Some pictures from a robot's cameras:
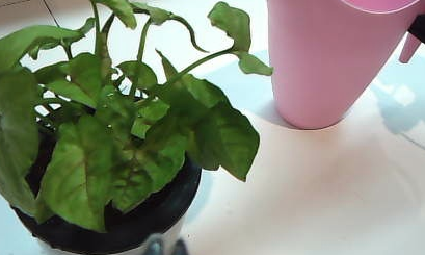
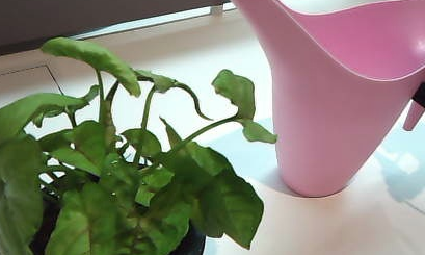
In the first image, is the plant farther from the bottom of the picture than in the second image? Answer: Yes.
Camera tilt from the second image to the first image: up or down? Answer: Down.
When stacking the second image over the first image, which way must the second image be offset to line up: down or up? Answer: Up.
